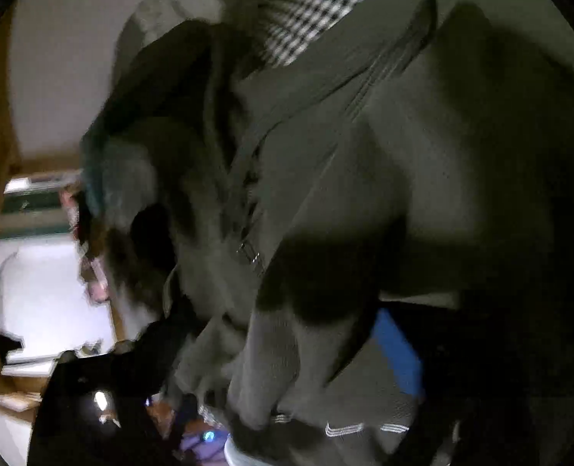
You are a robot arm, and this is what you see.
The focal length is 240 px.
Q: Find any jacket. Give the pixel, then the depth in centimetres. Return JSON.
A: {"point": [417, 160], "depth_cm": 8.7}
